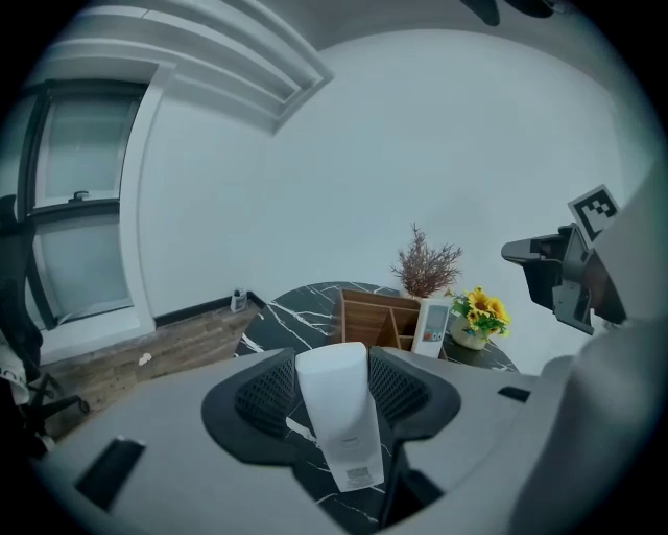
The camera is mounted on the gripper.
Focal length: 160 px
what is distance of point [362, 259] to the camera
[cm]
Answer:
83.1
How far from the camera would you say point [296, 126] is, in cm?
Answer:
92.7
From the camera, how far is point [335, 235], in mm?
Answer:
896
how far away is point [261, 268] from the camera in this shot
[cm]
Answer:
132.9
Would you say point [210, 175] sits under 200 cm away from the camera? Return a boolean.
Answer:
true
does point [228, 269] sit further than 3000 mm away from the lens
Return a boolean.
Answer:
false
